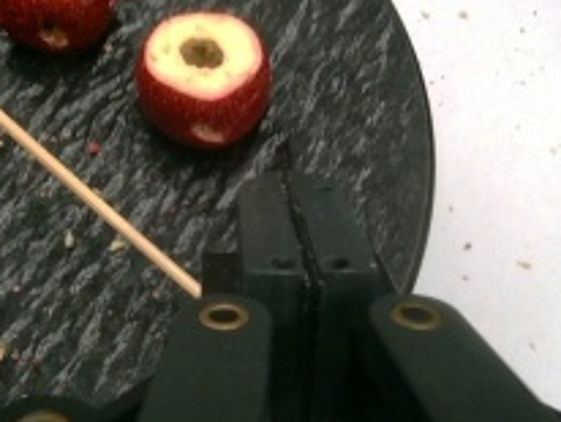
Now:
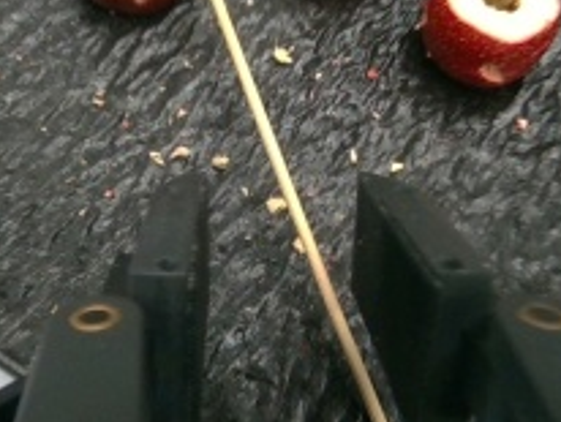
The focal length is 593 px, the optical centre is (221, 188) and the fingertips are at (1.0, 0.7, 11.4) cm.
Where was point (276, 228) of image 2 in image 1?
out of view
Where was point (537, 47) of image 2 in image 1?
[244, 101]
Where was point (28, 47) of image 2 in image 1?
out of view
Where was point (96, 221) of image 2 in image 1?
out of view
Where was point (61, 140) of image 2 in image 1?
out of view
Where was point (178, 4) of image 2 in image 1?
out of view
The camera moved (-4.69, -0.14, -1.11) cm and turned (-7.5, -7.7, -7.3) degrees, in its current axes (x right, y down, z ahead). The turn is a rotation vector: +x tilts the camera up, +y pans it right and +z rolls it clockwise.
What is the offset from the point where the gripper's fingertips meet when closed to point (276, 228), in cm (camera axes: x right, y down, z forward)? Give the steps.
Match in image 1: out of view, so can't triangulate
Depth ≈ 13.4 cm
Right of the camera = (x − centre x) × depth / focal length = (276 − 221) × 13.4 / 593 = 1.2 cm
Down from the camera = (y − centre y) × depth / focal length = (228 − 188) × 13.4 / 593 = 0.9 cm
Offset = (right, down, depth) − fingertips = (1.2, 0.9, 13.4) − (1.0, 0.7, 11.4) = (0.2, 0.2, 2.0) cm
Between the fingers? no
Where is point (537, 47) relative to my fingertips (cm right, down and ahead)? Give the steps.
Match in image 1: (244, 101)
Lens distortion: small
With the camera's turn undone = (244, 101) rotated by (7.5, 7.7, 7.3) degrees = (343, 27)
Shift in x = 343 − 537 = -194 px
Pixels from centre = 343 − 221 = 122 px
Depth = (focal length × move right − pixels from centre × move ahead) / shift = (593 × (-4.69) − 122 × (-1.11)) / (-194) = (-2781.17 − (-135.42)) / (-194) = -2645.75 / (-194) = 13.6 cm
Right of the camera = (x − centre x) × depth / focal length = (537 − 221) × 13.6 / 593 = 7.2 cm
Down from the camera = (y − centre y) × depth / focal length = (47 − 188) × 13.6 / 593 = -3.2 cm
Offset = (right, down, depth) − fingertips = (7.2, -3.2, 13.6) − (1.0, 0.7, 11.4) = (6.2, -3.9, 2.2) cm
Between the fingers? no
